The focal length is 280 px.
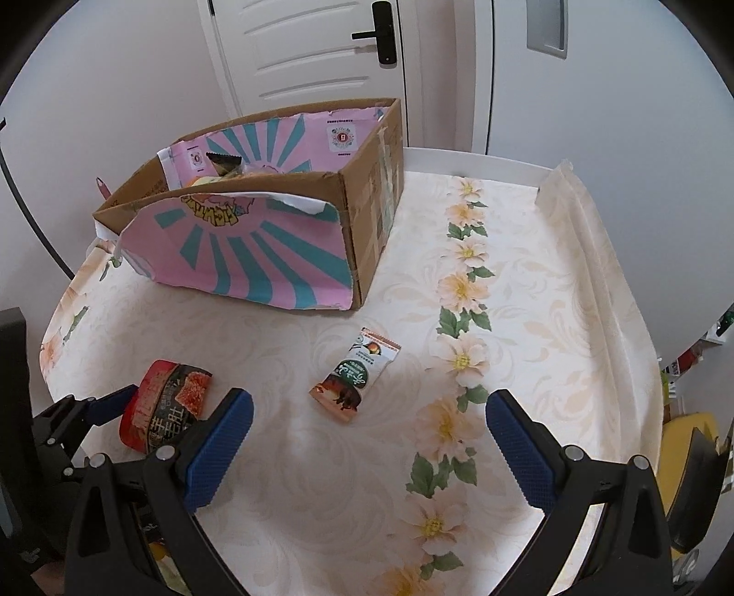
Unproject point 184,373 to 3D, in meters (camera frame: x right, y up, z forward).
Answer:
(-0.128, -0.042, 0.165)

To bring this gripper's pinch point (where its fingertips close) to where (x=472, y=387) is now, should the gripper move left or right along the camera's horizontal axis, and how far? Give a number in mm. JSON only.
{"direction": "right", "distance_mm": 60}

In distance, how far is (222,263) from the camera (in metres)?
0.187

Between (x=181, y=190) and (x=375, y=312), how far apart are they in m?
0.154

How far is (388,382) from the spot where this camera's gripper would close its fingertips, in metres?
0.033

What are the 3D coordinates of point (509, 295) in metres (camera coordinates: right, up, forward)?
(0.104, 0.013, 0.187)

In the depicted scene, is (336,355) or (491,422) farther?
(336,355)

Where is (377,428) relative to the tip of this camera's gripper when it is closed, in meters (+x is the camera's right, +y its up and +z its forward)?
(0.004, -0.027, 0.016)

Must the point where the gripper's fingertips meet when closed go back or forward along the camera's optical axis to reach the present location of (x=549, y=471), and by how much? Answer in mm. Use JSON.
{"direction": "back", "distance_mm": 73}

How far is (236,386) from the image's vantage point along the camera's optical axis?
0.167m

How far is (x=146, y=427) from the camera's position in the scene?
136 mm

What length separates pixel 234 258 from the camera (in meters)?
0.177

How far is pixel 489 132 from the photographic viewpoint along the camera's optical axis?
0.247m

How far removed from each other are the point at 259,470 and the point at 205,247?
5.98 inches

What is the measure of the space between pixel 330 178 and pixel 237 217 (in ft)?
0.216

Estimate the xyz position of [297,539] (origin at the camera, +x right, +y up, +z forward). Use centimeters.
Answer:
(-3.7, -12.0, 11.0)

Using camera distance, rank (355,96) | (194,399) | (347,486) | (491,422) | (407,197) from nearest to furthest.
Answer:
(491,422) → (347,486) → (194,399) → (407,197) → (355,96)

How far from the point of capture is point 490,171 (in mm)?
257

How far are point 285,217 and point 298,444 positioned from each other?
124mm

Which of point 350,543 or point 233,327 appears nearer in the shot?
point 350,543

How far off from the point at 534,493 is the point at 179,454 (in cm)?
10.6

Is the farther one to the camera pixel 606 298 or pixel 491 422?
pixel 606 298

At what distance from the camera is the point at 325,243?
0.479ft

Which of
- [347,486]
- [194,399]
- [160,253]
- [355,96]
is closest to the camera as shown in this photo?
[347,486]

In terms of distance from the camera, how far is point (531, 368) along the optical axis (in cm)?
15.3

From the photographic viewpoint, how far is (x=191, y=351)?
18.7cm

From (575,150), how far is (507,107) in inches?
3.84
